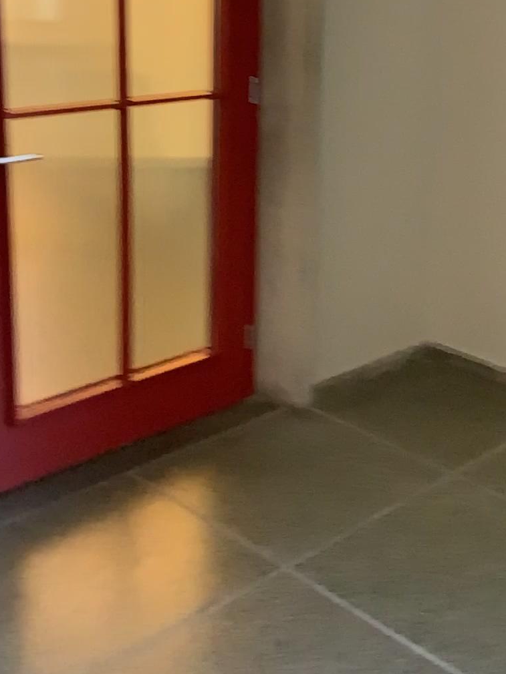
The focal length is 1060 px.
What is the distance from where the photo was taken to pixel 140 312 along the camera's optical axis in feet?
11.2

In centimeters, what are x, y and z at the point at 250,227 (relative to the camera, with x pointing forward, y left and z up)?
(356, 1, 36)

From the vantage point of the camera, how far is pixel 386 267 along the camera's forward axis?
3.95m

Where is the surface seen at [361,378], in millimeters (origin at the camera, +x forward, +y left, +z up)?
(3959, -399, -151)

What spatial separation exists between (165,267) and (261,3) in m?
0.90

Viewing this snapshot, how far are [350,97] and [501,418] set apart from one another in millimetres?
1220

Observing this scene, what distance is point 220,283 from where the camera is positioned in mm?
3585

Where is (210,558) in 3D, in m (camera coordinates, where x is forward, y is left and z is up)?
(2.89, 0.11, -0.57)

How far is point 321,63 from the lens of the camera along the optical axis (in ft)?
11.2

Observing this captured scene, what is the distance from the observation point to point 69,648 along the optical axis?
8.39 feet

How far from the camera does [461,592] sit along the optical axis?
2758 millimetres

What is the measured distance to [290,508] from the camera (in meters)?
3.13

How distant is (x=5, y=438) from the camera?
125 inches

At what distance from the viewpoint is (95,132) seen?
3078 millimetres
